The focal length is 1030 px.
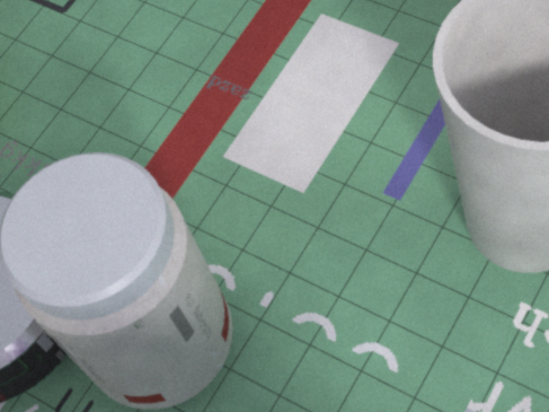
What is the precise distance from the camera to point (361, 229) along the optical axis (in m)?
0.435

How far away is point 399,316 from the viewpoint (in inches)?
16.27

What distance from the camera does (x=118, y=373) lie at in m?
0.370

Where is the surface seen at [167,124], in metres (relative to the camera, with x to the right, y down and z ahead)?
(-0.049, -0.037, 0.477)

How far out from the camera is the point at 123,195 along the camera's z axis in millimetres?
338

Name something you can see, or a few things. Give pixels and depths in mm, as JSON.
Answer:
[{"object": "cup", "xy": [540, 89], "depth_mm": 389}, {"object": "jar", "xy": [116, 279], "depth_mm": 323}]

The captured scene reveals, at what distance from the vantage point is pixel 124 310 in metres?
0.336

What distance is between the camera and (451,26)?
34.0 centimetres

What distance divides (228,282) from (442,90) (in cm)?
14.6

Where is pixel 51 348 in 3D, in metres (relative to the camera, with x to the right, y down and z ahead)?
(-0.088, 0.056, 0.412)

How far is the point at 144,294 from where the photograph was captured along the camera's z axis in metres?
0.337

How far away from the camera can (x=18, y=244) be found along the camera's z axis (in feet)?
1.100
